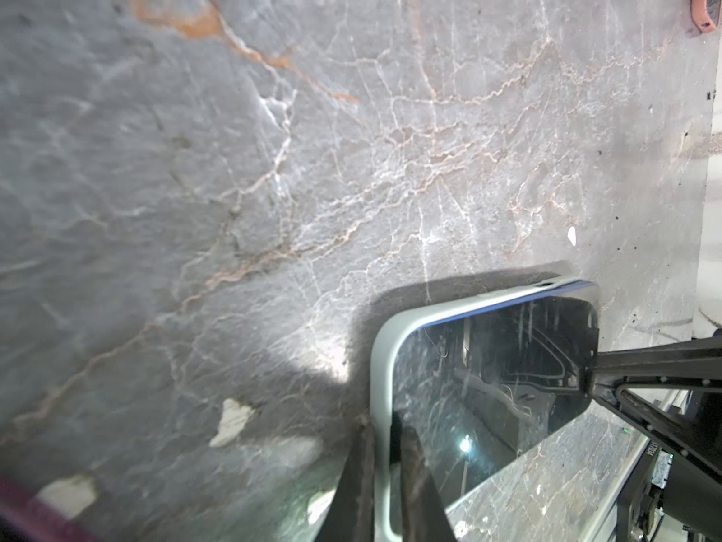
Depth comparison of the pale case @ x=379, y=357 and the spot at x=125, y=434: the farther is the pale case @ x=379, y=357.
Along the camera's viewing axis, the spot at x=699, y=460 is 134 millimetres out.
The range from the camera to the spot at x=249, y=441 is 82 millimetres.
